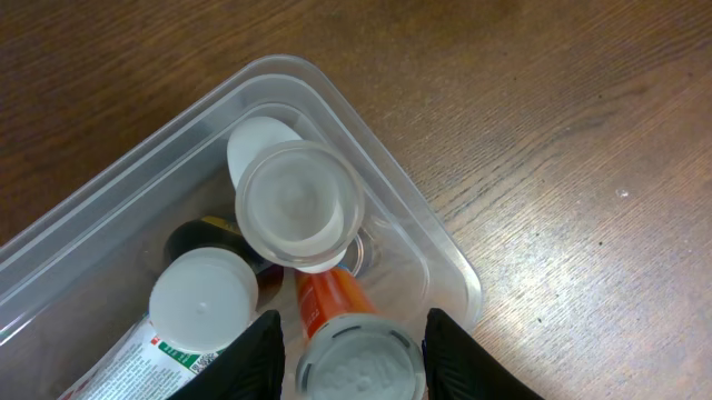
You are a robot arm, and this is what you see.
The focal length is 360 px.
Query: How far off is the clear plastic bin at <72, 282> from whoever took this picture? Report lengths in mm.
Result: 200 mm
